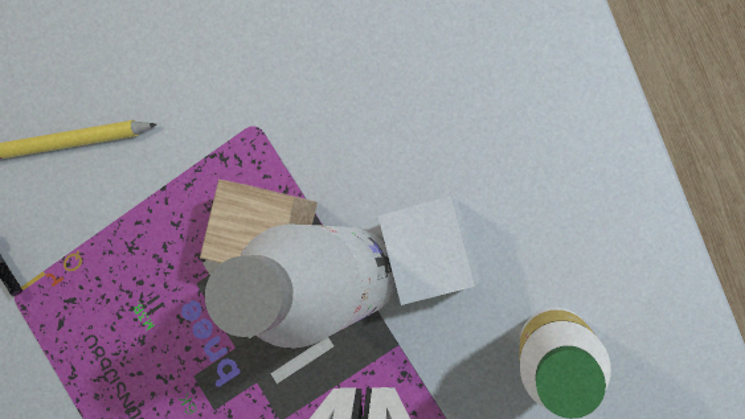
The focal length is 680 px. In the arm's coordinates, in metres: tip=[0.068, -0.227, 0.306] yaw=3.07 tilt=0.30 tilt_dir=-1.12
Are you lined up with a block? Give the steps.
Block: at (429, 250)
Spot straight below the gripper: (465, 291)
Error right in the picture ≈ -0.017 m
Error up in the picture ≈ 0.027 m
Picture right, in the arm's axes = (cos(yaw), sin(yaw)) = (cos(3.07), sin(3.07)) = (-0.997, 0.072)
Picture up, in the arm's axes = (-sin(yaw), cos(yaw)) = (-0.072, -0.997)
Move = error right × picture right + error up × picture up = -0.017 × (-0.997, 0.072) + 0.027 × (-0.072, -0.997) = (0.015, -0.028) m
Target = tip + move = (0.068, -0.227) + (0.015, -0.028) = (0.083, -0.255) m
Length of the move = √(0.015² + (-0.028)²) = 0.032 m
Lined up (within 0.02 m)? 0.032 ≥ 0.02, so no
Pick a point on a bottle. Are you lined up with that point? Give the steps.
Bottle: at (563, 362)
Spot straight below the gripper: (465, 291)
Error right in the picture ≈ 0.051 m
Error up in the picture ≈ -0.021 m
Picture right, in the arm's axes = (cos(yaw), sin(yaw)) = (cos(3.07), sin(3.07)) = (-0.997, 0.072)
Picture up, in the arm's axes = (-sin(yaw), cos(yaw)) = (-0.072, -0.997)
Move = error right × picture right + error up × picture up = 0.051 × (-0.997, 0.072) + (-0.021) × (-0.072, -0.997) = (-0.049, 0.025) m
Target = tip + move = (0.068, -0.227) + (-0.049, 0.025) = (0.019, -0.202) m
Length of the move = √((-0.049)² + 0.025²) = 0.055 m
Lined up (within 0.02 m)? 0.055 ≥ 0.02, so no
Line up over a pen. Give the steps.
Pen: at (73, 138)
Spot straight below the gripper: (465, 291)
Error right in the picture ≈ -0.256 m
Error up in the picture ≈ 0.102 m
Picture right, in the arm's axes = (cos(yaw), sin(yaw)) = (cos(3.07), sin(3.07)) = (-0.997, 0.072)
Picture up, in the arm's axes = (-sin(yaw), cos(yaw)) = (-0.072, -0.997)
Move = error right × picture right + error up × picture up = -0.256 × (-0.997, 0.072) + 0.102 × (-0.072, -0.997) = (0.248, -0.120) m
Target = tip + move = (0.068, -0.227) + (0.248, -0.120) = (0.316, -0.347) m
Length of the move = √(0.248² + (-0.120)²) = 0.276 m
Lined up before moving (within 0.02 m)? 0.276 ≥ 0.02, so no
